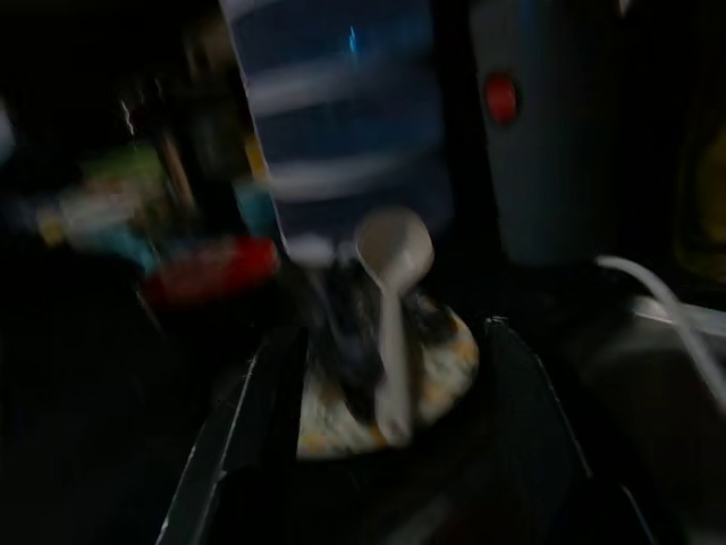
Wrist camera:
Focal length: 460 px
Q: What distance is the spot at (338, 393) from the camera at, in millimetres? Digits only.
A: 301
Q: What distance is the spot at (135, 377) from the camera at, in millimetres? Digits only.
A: 387
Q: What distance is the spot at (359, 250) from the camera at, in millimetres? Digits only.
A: 429
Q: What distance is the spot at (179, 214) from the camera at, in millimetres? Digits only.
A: 828
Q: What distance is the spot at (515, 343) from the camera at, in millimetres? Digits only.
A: 97
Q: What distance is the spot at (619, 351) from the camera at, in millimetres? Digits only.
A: 353
